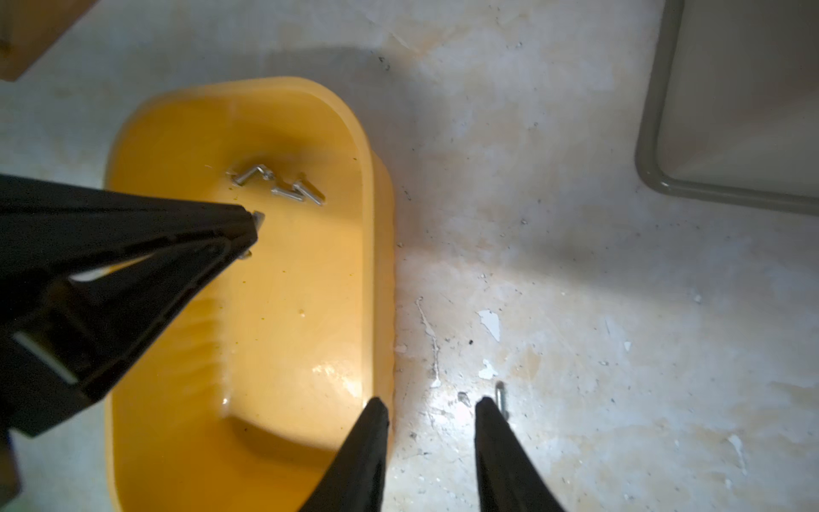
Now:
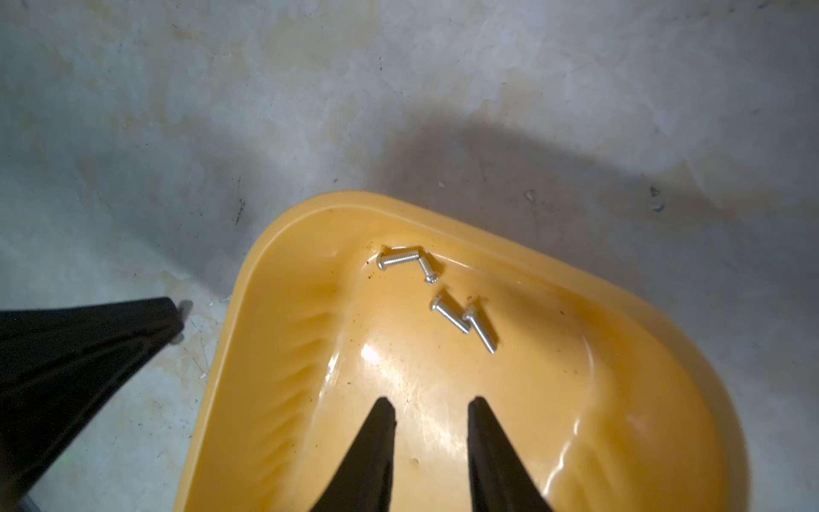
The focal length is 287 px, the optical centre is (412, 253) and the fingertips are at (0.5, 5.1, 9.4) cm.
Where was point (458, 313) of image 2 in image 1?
[289, 188]
